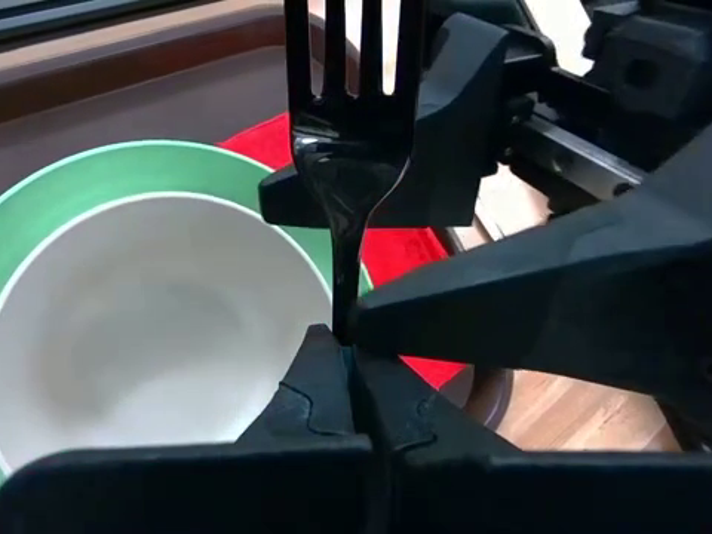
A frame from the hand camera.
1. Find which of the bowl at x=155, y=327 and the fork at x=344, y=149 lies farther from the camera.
The bowl.
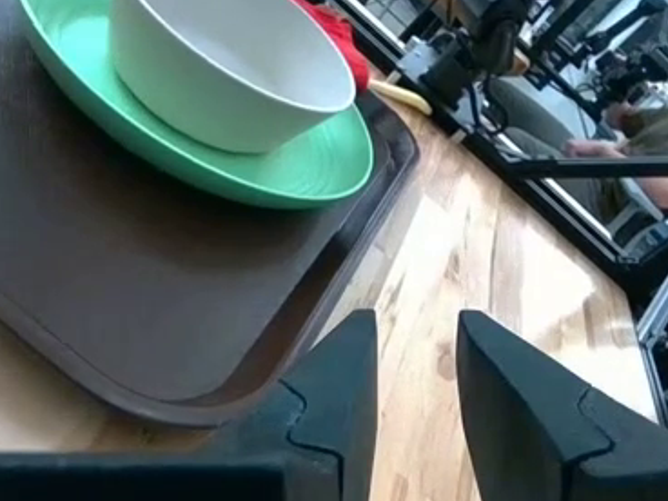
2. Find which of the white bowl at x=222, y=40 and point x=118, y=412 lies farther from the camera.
The white bowl at x=222, y=40.
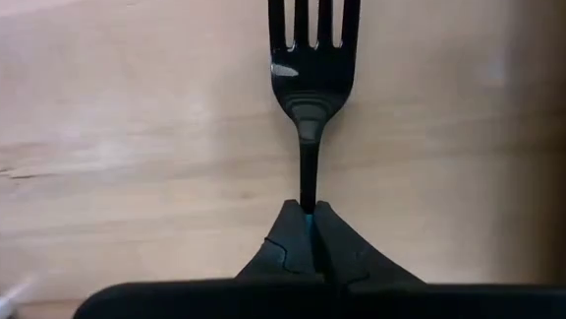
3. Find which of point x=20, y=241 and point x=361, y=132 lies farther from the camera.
Point x=20, y=241.
